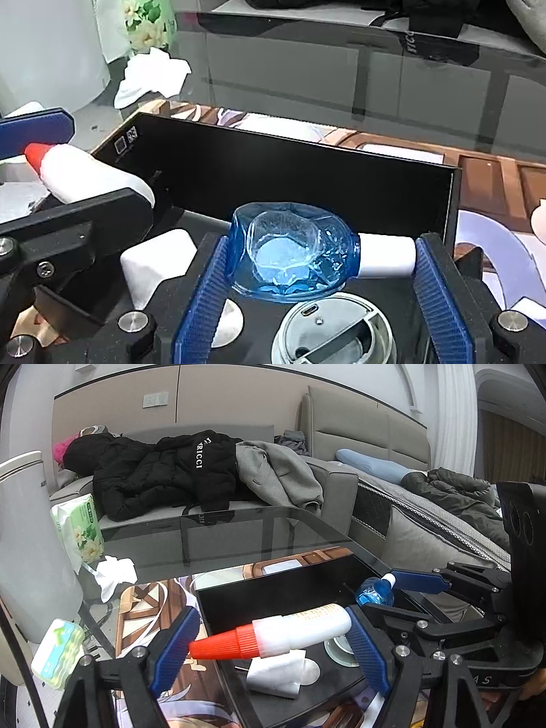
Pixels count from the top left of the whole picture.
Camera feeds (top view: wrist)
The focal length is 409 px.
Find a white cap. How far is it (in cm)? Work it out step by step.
Pixel: (386, 258)
Edges: (386, 278), (388, 236)
Apparent size = √((388 − 386)² + (278 − 236)²) = 42 px
Physical size ≈ 1.3 cm
Distance from the camera = focal length × physical size ÷ apparent size = 409 × 1.3 ÷ 42 = 12.7 cm
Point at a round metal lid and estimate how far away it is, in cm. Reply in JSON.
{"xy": [337, 347], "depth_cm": 16.2}
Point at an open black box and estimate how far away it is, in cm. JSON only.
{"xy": [304, 175], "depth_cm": 20.2}
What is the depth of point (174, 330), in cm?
7.5
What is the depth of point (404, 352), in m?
0.173
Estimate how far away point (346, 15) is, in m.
0.807
